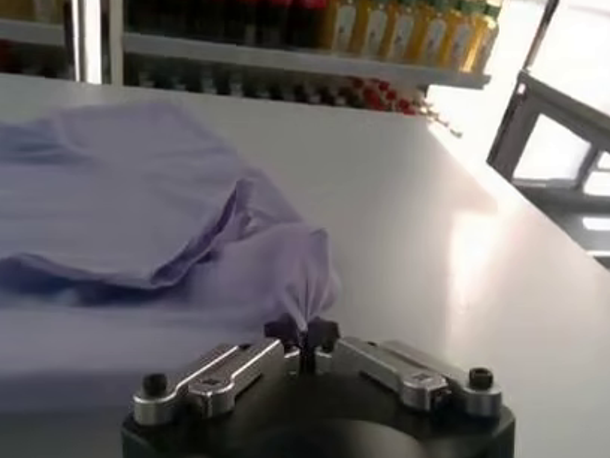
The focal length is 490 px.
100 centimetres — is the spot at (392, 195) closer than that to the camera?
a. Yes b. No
a
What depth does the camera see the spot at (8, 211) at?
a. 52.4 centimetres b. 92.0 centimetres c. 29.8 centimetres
c
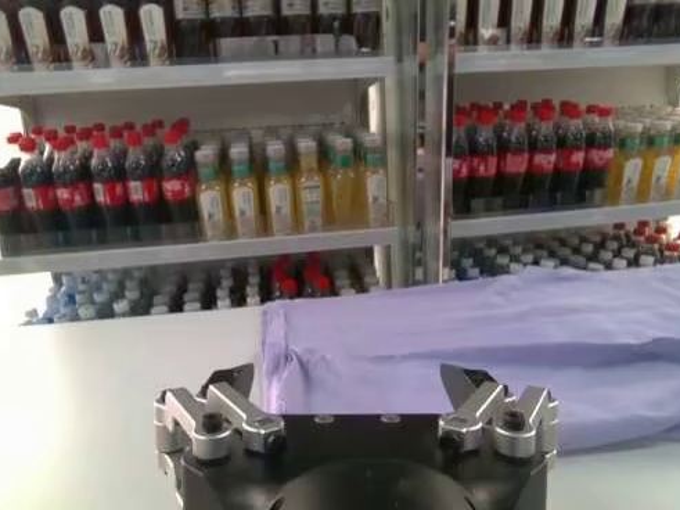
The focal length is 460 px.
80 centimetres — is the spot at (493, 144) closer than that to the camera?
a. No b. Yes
a
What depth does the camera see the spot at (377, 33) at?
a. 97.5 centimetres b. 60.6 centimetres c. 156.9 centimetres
a
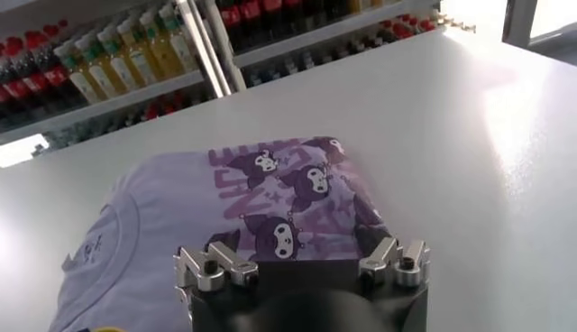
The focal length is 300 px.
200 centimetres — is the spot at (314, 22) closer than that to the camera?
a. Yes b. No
a
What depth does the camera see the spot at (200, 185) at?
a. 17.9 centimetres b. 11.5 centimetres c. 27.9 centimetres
c
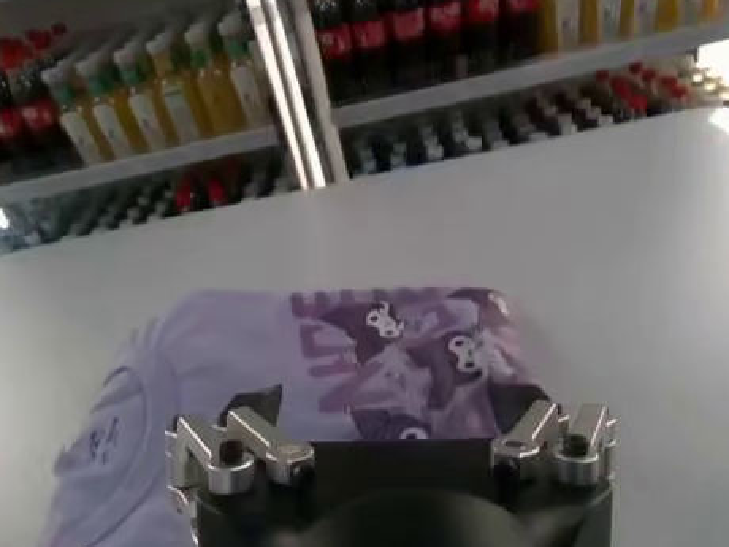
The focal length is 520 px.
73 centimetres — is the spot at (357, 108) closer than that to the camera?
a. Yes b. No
b
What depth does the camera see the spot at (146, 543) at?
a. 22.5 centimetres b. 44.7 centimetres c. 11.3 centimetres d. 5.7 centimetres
a
